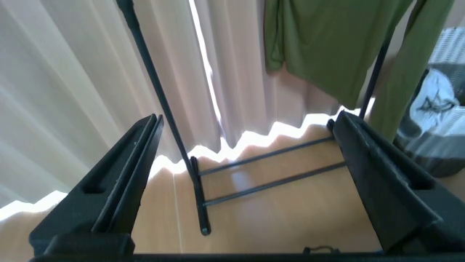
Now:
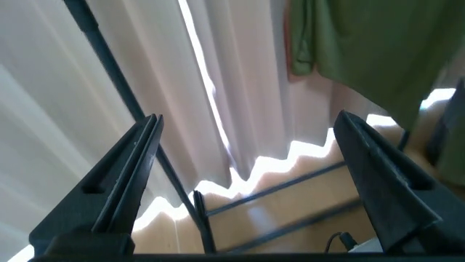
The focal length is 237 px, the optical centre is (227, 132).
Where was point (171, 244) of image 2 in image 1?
[169, 193]
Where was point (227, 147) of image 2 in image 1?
[219, 119]
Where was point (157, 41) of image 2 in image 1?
[172, 34]
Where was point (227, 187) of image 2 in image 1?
[217, 152]
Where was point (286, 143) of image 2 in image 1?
[268, 122]
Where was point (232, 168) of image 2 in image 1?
[222, 137]
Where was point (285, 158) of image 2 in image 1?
[267, 134]
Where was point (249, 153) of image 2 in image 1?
[237, 127]
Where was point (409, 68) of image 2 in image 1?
[346, 70]
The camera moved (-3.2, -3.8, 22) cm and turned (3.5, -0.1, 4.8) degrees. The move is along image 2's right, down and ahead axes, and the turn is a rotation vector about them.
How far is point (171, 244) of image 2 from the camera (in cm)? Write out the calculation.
In image 1: (169, 193)
Lens distortion: small
With the camera's turn undone = (169, 193) rotated by (-3.5, 0.1, -4.8) degrees = (174, 213)
Parallax in y = 213 - 244 = -31 px
Pixels from centre = 213 - 132 = 81 px
Depth = (focal length * move down - pixels from centre * move ahead) / parallax = (237 * (-3.8) - 81 * 22) / (-31) = (-900.6 - 1782) / (-31) = -2682.6 / (-31) = 86.5 cm
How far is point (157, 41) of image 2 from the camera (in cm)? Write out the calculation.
In image 1: (172, 34)
Lens distortion: small
With the camera's turn undone = (172, 34) rotated by (-3.5, 0.1, -4.8) degrees = (166, 55)
Parallax in y = 55 - 41 = 14 px
Pixels from centre = 55 - 132 = -77 px
Depth = (focal length * move down - pixels from centre * move ahead) / parallax = (237 * (-3.8) - (-77) * 22) / 14 = (-900.6 - (-1694)) / 14 = 793.4 / 14 = 56.7 cm
